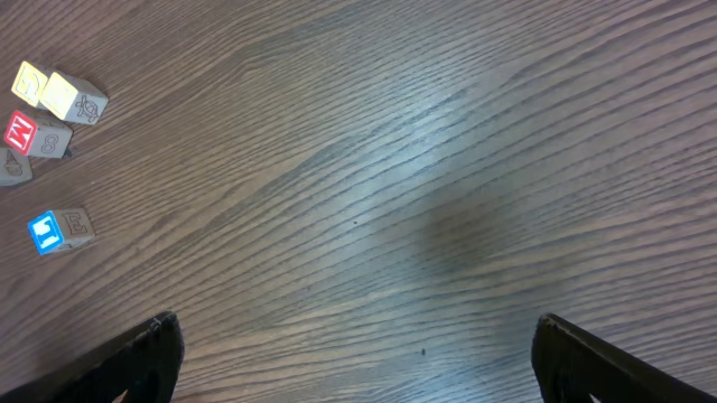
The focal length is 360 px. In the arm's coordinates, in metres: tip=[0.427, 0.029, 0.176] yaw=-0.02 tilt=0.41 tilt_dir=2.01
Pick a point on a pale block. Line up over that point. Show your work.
Pale block: at (34, 74)
Where the gripper would land: (402, 232)
Offset right in the image ~ -0.308 m
Offset up in the image ~ 0.127 m
Image right, in the arm's axes = (cos(yaw), sin(yaw)) = (cos(-0.02), sin(-0.02)) = (1.000, -0.020)
Image up, in the arm's axes = (-sin(yaw), cos(yaw)) = (0.020, 1.000)
Move = offset right * image right + offset up * image up = -0.308 * (1.000, -0.020) + 0.127 * (0.020, 1.000) = (-0.305, 0.133) m
New position = tip + move = (0.427, 0.029) + (-0.305, 0.133) = (0.122, 0.162) m
Length of the move = sqrt((-0.305)**2 + 0.133**2) = 0.333 m
Lined up already (within 0.02 m)? 0.333 >= 0.02, so no
